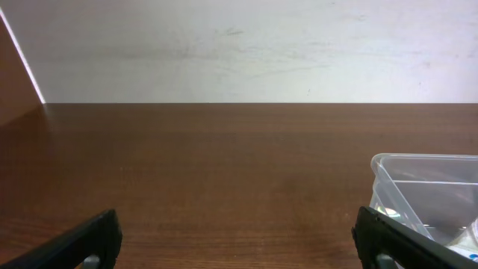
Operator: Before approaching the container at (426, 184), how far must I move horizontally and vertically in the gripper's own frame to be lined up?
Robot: right 199 mm and down 87 mm
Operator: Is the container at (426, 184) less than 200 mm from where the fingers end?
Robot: no
